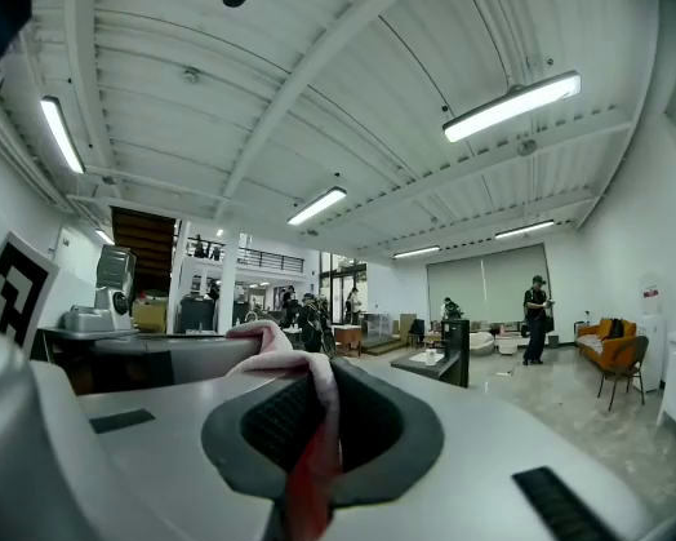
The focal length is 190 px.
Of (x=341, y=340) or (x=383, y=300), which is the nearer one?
(x=341, y=340)

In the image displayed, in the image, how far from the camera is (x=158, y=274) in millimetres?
3531

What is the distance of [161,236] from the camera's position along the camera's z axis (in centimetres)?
329.9

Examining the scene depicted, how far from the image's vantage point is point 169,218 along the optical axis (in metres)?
3.238

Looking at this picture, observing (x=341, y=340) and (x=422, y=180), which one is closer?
(x=422, y=180)

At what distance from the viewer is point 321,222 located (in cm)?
390.1

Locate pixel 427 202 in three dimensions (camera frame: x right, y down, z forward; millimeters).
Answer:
(1474, -1106, 2959)

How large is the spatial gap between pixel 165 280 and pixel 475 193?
638.2cm

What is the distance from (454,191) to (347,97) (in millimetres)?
2137

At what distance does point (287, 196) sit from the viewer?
2.937 m

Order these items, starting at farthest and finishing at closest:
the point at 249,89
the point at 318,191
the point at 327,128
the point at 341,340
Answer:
the point at 341,340
the point at 318,191
the point at 327,128
the point at 249,89

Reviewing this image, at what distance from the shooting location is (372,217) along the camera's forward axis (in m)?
3.631

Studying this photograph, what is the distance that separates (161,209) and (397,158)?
3.845 meters

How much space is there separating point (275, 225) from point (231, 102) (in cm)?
286.6

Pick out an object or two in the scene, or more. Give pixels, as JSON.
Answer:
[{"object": "cloth", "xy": [306, 468]}]

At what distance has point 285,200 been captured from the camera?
3055 millimetres

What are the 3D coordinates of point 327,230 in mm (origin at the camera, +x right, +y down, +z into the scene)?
(-216, -798, 3839)

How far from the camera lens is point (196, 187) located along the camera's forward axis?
2.498 meters
